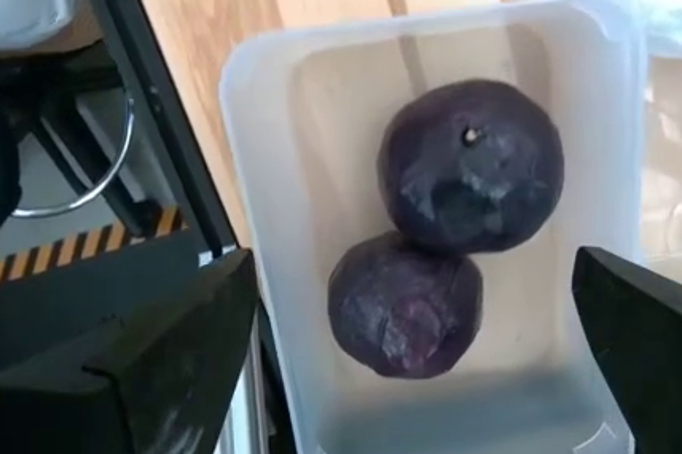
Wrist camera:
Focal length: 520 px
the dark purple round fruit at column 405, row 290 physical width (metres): 0.060
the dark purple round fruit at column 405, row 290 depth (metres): 0.189
